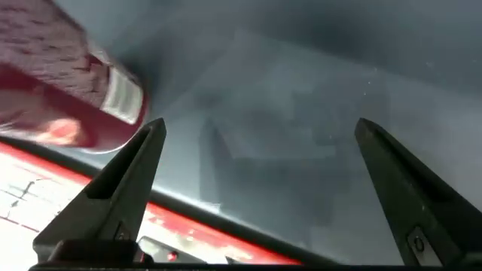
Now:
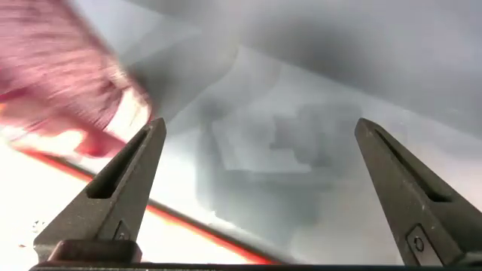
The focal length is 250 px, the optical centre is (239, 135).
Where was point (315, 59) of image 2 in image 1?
[318, 32]
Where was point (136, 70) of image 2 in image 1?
[129, 60]
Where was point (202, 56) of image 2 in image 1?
[197, 39]
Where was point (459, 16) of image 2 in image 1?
out of view
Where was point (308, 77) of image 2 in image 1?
[311, 53]
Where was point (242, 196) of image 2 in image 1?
[248, 183]
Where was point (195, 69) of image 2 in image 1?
[190, 54]
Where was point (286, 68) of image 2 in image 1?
[287, 45]
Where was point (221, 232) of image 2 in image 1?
[227, 221]
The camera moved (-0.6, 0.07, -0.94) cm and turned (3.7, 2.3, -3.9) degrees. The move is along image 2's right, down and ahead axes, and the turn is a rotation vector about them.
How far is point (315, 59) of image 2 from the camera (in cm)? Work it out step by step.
Match in image 1: (318, 32)
Lens distortion: small
Without the rotation = (318, 32) rotated by (-3.7, -2.3, 3.9) degrees = (311, 57)
Shift in x = 311 - 315 = -4 px, too small to triangulate
Estimated depth ~ 21.3 cm
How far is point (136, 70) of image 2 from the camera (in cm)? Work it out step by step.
Match in image 1: (129, 60)
Lens distortion: small
Without the rotation = (129, 60) rotated by (-3.7, -2.3, 3.9) degrees = (124, 69)
Shift in x = 124 - 136 = -12 px
Pixels from centre = 124 - 239 = -115 px
Depth = (focal length * move right - pixels from centre * move ahead) / shift = (250 * (-0.6) - (-115) * (-0.94)) / (-12) = (-150 - 108.1) / (-12) = -258.1 / (-12) = 21.5 cm
